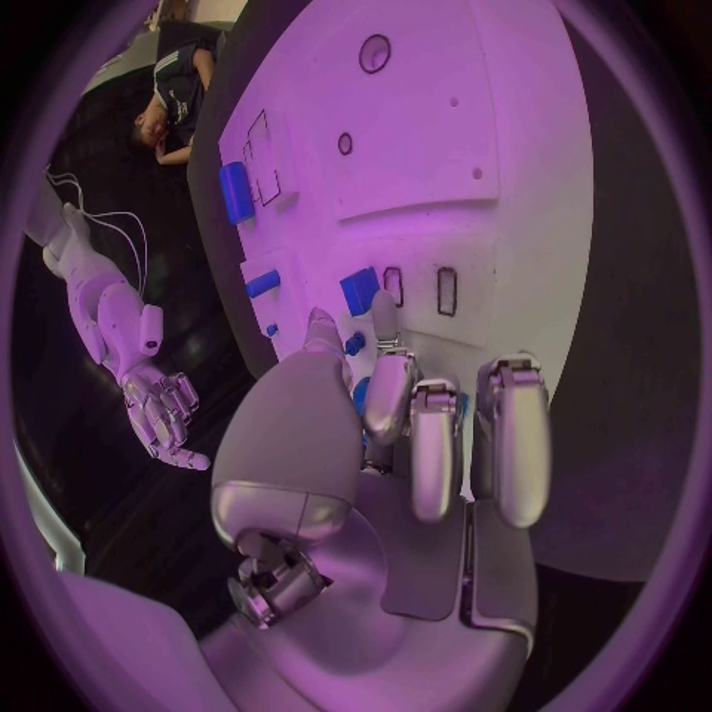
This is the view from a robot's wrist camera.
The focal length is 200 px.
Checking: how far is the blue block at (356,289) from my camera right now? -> Estimated at 4.9 in.
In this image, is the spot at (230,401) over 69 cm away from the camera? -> Yep
